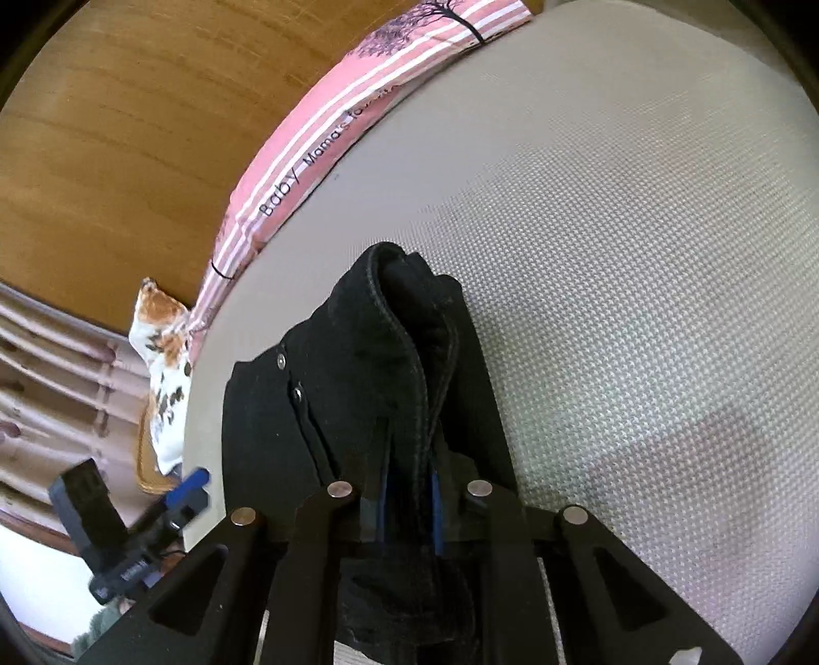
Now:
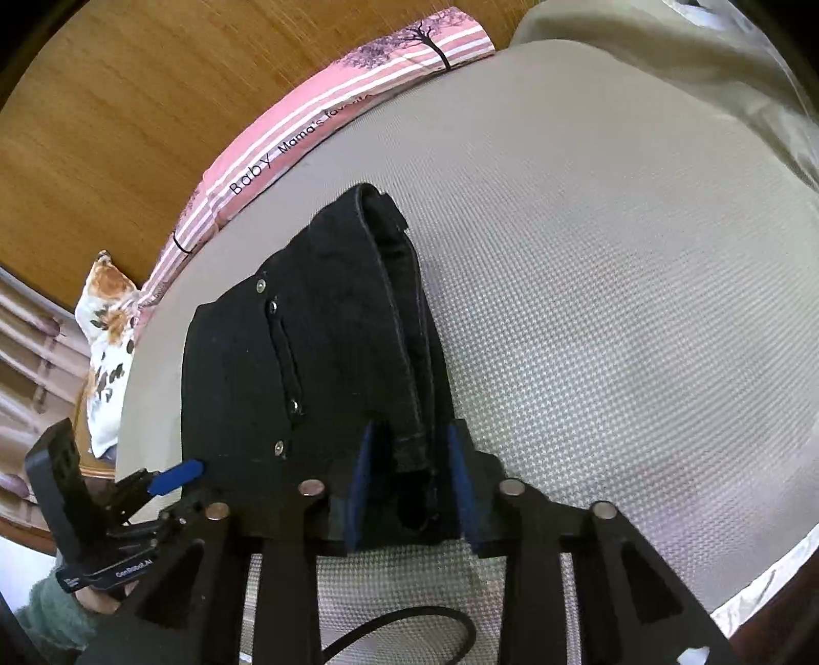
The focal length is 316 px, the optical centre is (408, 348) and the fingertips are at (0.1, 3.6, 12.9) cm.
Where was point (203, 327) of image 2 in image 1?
[235, 393]
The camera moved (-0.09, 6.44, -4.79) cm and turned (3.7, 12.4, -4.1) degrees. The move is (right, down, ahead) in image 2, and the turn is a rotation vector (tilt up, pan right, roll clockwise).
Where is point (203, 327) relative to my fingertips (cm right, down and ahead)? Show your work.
Match in image 1: (235, 393)
Lens distortion: too large to triangulate
Depth: about 24.3 cm
Right of the camera: about -18.5 cm
Down from the camera: about -1.9 cm
From the fingertips = (right, down, depth) - fingertips = (-18.5, -1.9, 24.3) - (0.1, 3.6, 12.9) = (-18.6, -5.5, 11.4) cm
If I closed now, would that point be between the fingertips? no
